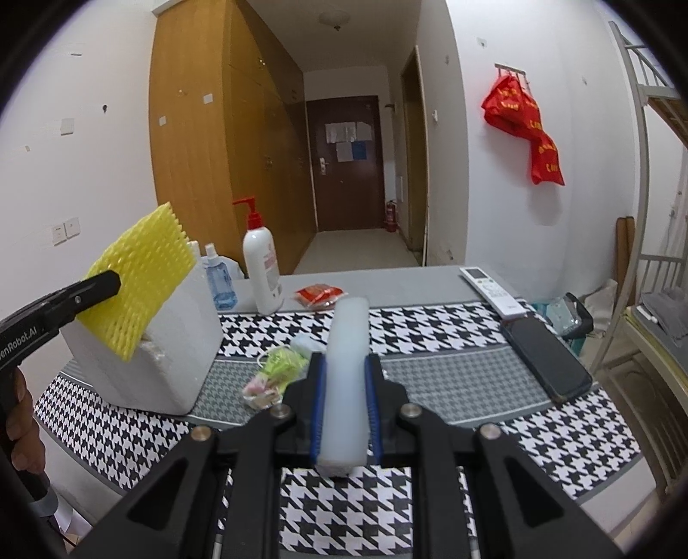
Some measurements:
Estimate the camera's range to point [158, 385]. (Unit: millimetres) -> 220 mm
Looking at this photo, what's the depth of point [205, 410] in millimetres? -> 257 mm
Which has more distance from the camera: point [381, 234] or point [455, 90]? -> Point [381, 234]
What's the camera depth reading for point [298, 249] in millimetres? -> 2833 mm
